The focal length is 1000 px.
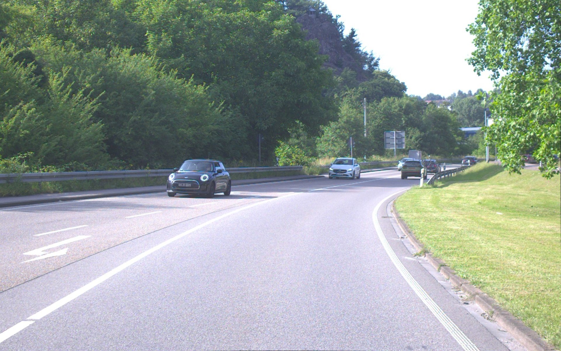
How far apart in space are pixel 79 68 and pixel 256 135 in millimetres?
22862

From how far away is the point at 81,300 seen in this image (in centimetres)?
1047

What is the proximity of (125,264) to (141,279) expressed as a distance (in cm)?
168

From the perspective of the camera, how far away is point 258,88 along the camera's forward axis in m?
64.1

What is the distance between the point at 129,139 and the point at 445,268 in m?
33.3

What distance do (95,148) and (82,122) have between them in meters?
2.57

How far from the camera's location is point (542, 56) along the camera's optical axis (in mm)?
30474

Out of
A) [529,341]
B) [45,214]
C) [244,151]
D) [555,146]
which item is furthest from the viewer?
[244,151]

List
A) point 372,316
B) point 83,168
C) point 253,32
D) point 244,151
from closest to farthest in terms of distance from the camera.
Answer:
point 372,316 < point 83,168 < point 244,151 < point 253,32

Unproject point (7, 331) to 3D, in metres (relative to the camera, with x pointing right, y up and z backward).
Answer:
(-2.33, -1.36, -8.57)

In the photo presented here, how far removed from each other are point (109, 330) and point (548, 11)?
23.3 m

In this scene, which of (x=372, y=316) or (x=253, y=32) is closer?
(x=372, y=316)

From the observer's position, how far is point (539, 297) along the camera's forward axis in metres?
10.3

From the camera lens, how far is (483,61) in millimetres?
33209

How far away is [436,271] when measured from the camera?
1381cm

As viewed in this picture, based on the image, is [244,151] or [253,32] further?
[253,32]

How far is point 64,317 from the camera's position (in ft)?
30.8

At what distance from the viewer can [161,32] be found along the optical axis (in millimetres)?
57537

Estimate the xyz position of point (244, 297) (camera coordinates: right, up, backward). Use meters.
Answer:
(-0.37, -1.35, -10.89)

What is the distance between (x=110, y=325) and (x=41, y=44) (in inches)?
1758

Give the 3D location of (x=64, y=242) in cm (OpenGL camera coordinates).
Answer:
(-371, -120, -1735)

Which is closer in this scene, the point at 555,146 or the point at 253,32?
the point at 555,146

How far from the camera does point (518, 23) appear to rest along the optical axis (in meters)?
32.3
